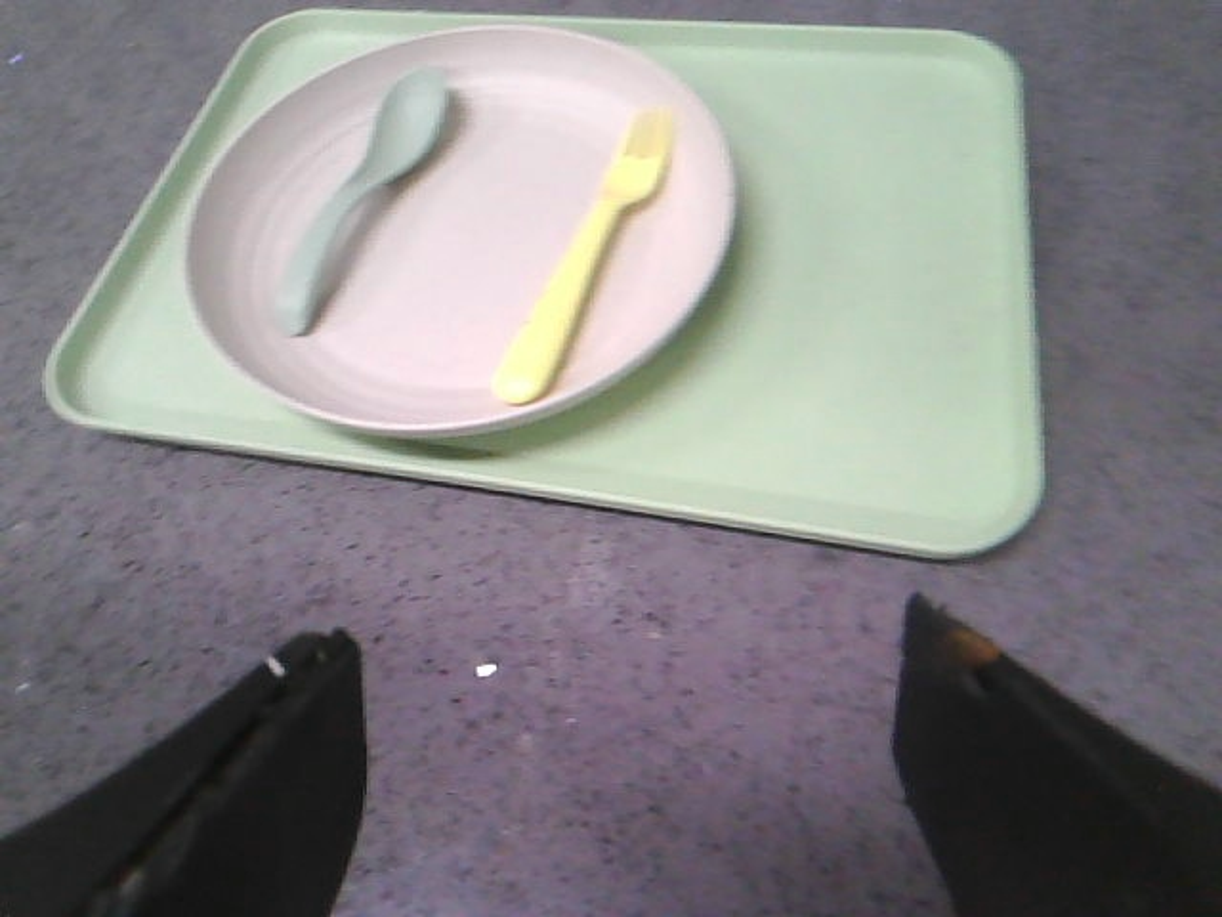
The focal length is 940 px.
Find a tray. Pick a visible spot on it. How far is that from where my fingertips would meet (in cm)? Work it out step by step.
Where the fingertips would meet: at (629, 694), depth ≈ 11.7 cm
Tray: at (846, 396), depth ≈ 34.1 cm
Forward = object depth - fingertip depth = 34.1 - 11.7 = 22.4 cm
Right of the fingertips ≈ 8.5 cm
Down from the fingertips ≈ -4.6 cm
Total distance = √(forward² + right² + down²) = √(22.4² + 8.5² + (-4.6)²) = 24.4 cm
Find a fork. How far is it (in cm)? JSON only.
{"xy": [531, 362], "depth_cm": 35.3}
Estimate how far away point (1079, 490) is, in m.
0.31
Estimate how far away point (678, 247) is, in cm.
39.0
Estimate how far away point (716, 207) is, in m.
0.38
